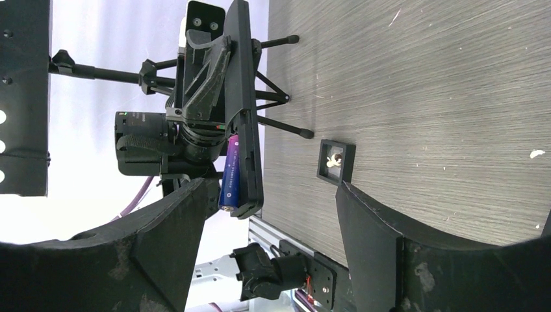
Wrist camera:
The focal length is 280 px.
The surface at (317,262) is at a depth of 517 millimetres.
The range from the camera to the surface at (282,58) is 681 millimetres.
Comparing the surface at (364,83) and the surface at (243,113), the more distant object is the surface at (364,83).
In this photo, of the surface at (97,34) and the surface at (42,31), the one closer to the camera is the surface at (42,31).
